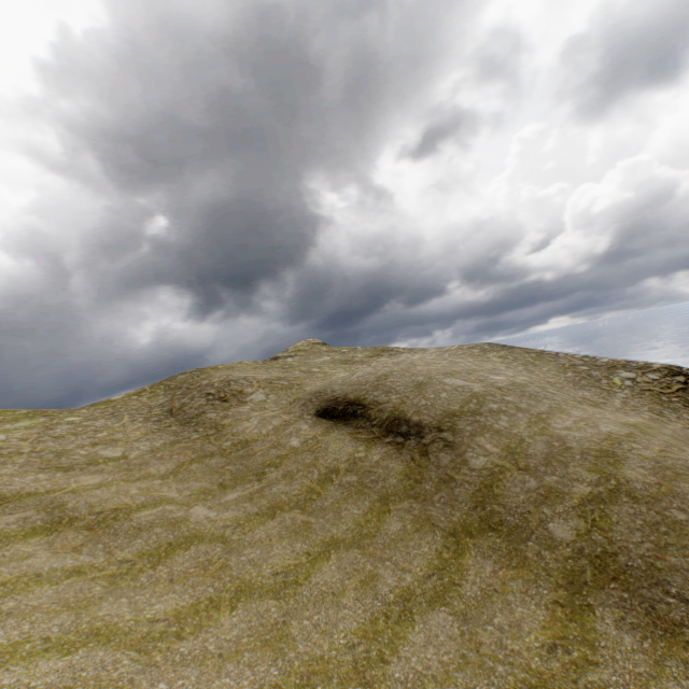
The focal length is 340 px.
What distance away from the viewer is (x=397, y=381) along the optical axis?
21.8 metres

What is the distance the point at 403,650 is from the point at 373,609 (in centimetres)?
127

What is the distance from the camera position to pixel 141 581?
30.4 feet

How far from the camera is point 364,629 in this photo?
819cm

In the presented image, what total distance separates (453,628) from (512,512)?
443 centimetres

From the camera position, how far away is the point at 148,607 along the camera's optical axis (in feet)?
27.1

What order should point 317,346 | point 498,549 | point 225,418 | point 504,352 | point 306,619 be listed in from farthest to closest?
1. point 317,346
2. point 504,352
3. point 225,418
4. point 498,549
5. point 306,619

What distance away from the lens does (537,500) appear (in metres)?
11.5

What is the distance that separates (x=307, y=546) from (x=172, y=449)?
11.1 m

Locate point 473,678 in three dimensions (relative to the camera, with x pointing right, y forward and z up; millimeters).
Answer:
(2649, 7094, -6883)

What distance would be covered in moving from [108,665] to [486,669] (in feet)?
24.5

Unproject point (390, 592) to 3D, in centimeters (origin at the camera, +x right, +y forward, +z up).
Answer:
(124, 934, -673)

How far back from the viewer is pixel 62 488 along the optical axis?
13.9 m

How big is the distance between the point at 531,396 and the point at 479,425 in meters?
6.26

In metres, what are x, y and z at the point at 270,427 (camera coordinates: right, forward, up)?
(-4.42, 20.66, -5.00)

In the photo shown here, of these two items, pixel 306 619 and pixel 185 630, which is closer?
pixel 185 630

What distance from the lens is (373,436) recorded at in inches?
698

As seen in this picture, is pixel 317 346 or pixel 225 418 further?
pixel 317 346

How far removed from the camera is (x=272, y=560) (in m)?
10.4

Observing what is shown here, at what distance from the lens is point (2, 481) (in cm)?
1412

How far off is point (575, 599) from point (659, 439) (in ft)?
32.6

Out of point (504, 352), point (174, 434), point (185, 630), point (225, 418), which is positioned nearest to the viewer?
point (185, 630)

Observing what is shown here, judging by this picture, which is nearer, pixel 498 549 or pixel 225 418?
pixel 498 549
